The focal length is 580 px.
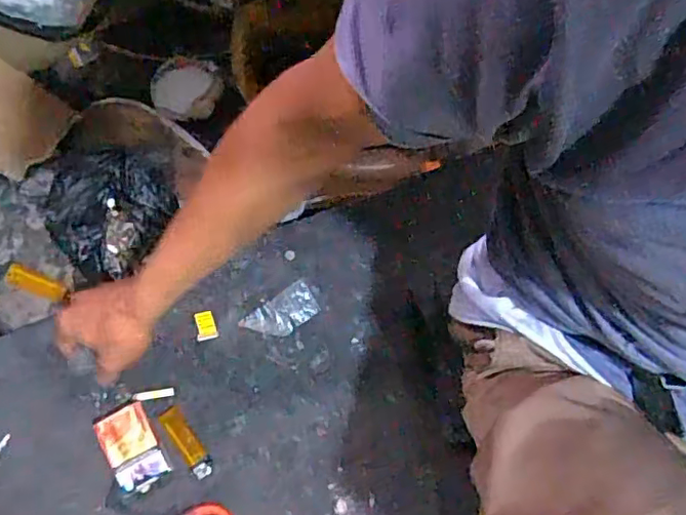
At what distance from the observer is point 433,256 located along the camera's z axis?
0.700 metres

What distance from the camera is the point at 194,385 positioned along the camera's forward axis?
0.671 metres

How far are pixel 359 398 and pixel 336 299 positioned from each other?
12.1cm

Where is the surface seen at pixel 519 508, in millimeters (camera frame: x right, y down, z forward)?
(117, 166, 384)

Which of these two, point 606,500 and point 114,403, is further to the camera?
point 114,403

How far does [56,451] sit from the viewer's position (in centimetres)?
64.3

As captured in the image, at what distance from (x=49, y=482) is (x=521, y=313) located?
525 millimetres

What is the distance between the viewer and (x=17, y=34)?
0.694 metres

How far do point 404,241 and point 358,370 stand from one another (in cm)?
16.4

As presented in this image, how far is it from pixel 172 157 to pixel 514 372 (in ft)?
1.557

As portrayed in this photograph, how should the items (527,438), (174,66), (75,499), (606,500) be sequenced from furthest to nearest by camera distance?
(174,66)
(75,499)
(527,438)
(606,500)

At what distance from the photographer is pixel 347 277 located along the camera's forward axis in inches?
27.52

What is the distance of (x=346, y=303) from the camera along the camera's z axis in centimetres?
70.2

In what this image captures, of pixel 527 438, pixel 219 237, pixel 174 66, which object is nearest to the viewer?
pixel 527 438

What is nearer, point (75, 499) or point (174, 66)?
point (75, 499)

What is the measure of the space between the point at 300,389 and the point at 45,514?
294mm

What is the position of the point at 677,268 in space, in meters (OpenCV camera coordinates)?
(0.139, 0.004, 0.240)

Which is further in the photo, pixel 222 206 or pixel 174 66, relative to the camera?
pixel 174 66

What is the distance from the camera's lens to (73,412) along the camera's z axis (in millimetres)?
657

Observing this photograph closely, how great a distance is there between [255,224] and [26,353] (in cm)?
37.3

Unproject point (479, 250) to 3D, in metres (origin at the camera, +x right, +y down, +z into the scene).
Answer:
(0.127, -0.006, 0.539)

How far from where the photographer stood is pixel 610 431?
0.394m

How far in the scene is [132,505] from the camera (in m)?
0.638
